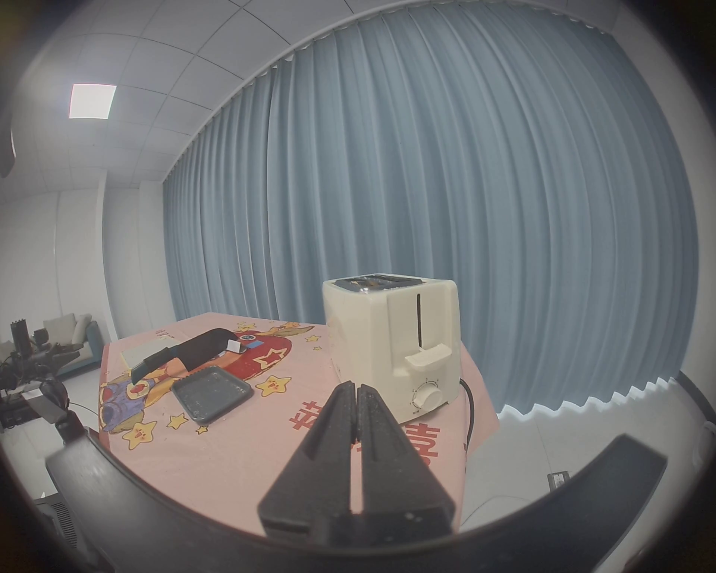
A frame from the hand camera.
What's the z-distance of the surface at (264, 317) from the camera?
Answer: approx. 1.408m
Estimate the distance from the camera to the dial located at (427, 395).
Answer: approx. 0.175m
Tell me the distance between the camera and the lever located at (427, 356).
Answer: approx. 0.175m
